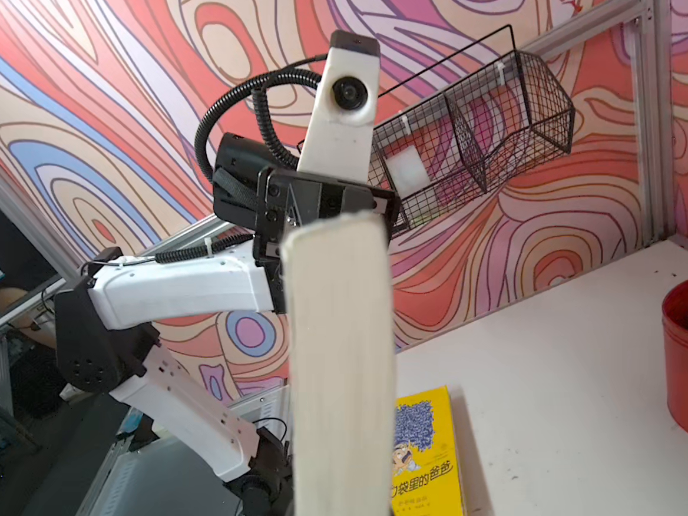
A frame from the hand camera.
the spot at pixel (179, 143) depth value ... 0.673 m
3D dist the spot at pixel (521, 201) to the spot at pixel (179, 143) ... 0.611 m
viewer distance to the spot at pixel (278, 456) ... 0.552 m
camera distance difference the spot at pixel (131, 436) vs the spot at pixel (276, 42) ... 0.369 m
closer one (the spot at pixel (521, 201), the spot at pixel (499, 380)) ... the spot at pixel (499, 380)
